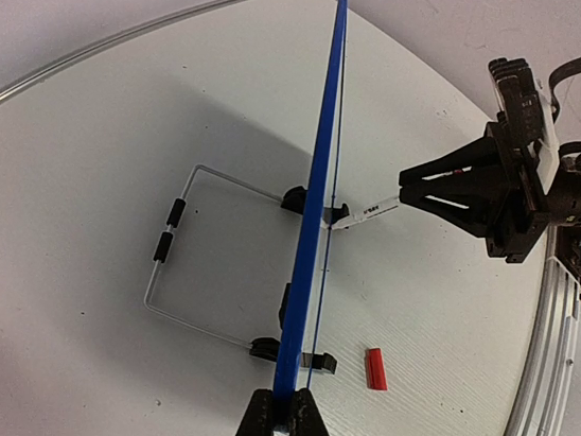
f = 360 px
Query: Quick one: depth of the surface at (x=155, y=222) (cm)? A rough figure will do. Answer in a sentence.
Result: The distance from the camera to the surface at (x=155, y=222) is 32 cm.
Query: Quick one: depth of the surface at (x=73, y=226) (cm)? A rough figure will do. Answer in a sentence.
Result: The distance from the camera to the surface at (x=73, y=226) is 29 cm.
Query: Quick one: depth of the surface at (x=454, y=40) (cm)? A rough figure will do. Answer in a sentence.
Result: The distance from the camera to the surface at (x=454, y=40) is 65 cm.
